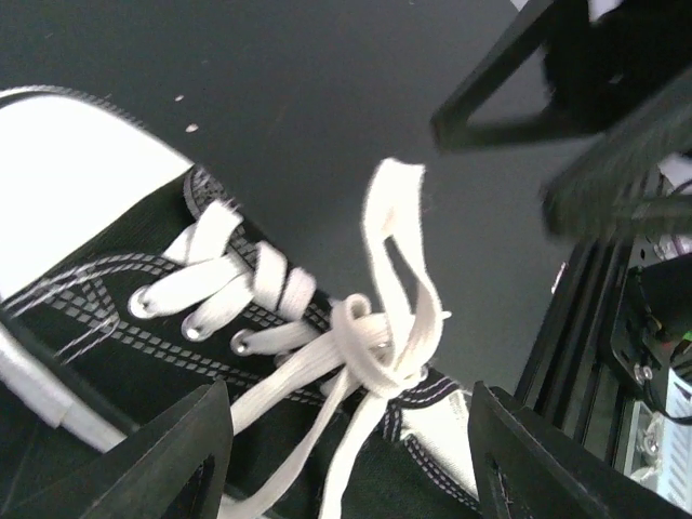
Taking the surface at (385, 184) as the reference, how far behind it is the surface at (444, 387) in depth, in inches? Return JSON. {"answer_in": 1.9}
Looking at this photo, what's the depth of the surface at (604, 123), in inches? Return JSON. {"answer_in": 6.9}
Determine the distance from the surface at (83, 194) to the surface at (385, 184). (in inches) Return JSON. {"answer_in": 3.5}
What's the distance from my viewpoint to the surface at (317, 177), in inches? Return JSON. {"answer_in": 9.2}
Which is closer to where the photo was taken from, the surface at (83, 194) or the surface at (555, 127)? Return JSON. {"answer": "surface at (83, 194)"}
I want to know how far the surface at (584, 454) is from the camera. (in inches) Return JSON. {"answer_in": 2.4}
